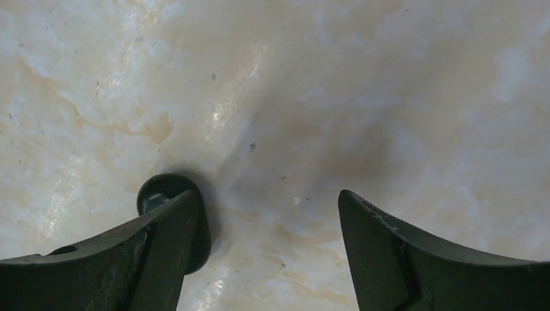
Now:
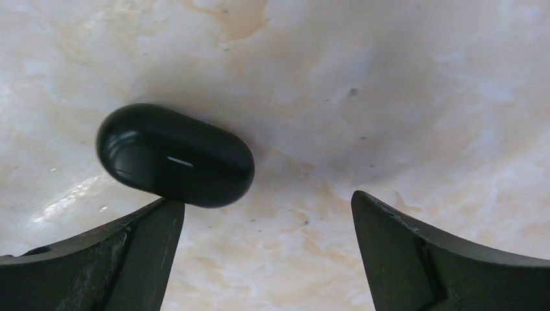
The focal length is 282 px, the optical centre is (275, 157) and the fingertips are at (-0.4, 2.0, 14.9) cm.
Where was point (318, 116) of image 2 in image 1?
[238, 172]
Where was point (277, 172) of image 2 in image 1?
[233, 224]
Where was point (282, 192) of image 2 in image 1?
[246, 240]
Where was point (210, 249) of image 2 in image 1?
[215, 305]
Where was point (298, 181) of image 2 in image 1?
[253, 228]
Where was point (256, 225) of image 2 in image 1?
[242, 275]
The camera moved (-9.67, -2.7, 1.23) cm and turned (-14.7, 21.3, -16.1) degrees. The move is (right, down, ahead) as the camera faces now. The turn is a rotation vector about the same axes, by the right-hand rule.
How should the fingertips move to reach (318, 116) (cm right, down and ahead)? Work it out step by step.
Same point in image 1: (238, 172)
Lens distortion: small
With the camera's turn undone = (238, 172) rotated by (14.7, -21.3, 16.1) degrees = (126, 67)
Shift in x = 126 - 318 = -192 px
Pixels from centre = 126 - 275 = -149 px
Depth = (focal length * move right - pixels from centre * move ahead) / shift = (282 * (-9.67) - (-149) * 1.23) / (-192) = (-2726.94 - (-183.27)) / (-192) = -2543.67 / (-192) = 13.2 cm
Right of the camera = (x - centre x) * depth / focal length = (318 - 275) * 13.2 / 282 = 2.0 cm
Down from the camera = (y - centre y) * depth / focal length = (116 - 157) * 13.2 / 282 = -1.9 cm
Offset = (right, down, depth) - fingertips = (2.0, -1.9, 13.2) - (-0.4, 2.0, 14.9) = (2.4, -3.9, -1.7) cm
Between the fingers? no
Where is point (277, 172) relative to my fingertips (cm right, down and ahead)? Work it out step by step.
Same point in image 1: (233, 224)
Lens distortion: small
With the camera's turn undone = (233, 224) rotated by (14.7, -21.3, 16.1) degrees = (108, 123)
Shift in x = 108 - 277 = -169 px
Pixels from centre = 108 - 275 = -167 px
Depth = (focal length * move right - pixels from centre * move ahead) / shift = (282 * (-9.67) - (-167) * 1.23) / (-169) = (-2726.94 - (-205.41)) / (-169) = -2521.53 / (-169) = 14.9 cm
Right of the camera = (x - centre x) * depth / focal length = (277 - 275) * 14.9 / 282 = 0.1 cm
Down from the camera = (y - centre y) * depth / focal length = (172 - 157) * 14.9 / 282 = 0.8 cm
Offset = (right, down, depth) - fingertips = (0.1, 0.8, 14.9) - (-0.4, 2.0, 14.9) = (0.5, -1.2, 0.0) cm
Between the fingers? maybe
